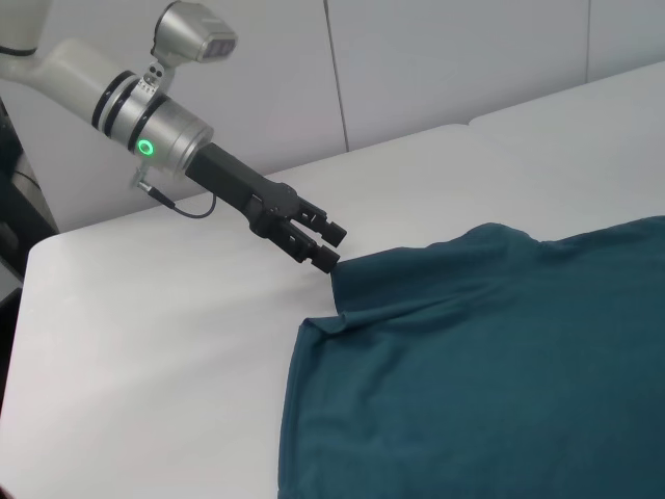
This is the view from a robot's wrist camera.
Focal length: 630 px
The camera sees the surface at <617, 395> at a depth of 0.416 m.
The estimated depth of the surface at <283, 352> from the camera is 0.518 m.
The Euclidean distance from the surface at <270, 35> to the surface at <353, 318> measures 0.404 m.
